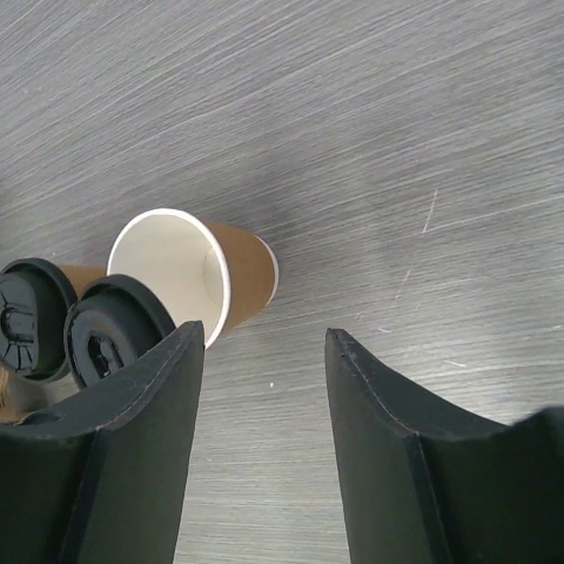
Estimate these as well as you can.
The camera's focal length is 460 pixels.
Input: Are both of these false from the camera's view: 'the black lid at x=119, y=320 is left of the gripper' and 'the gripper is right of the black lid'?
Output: no
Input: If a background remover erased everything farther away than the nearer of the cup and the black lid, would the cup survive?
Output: no
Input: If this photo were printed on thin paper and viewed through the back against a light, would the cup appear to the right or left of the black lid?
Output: left
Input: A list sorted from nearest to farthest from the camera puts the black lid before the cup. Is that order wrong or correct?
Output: correct
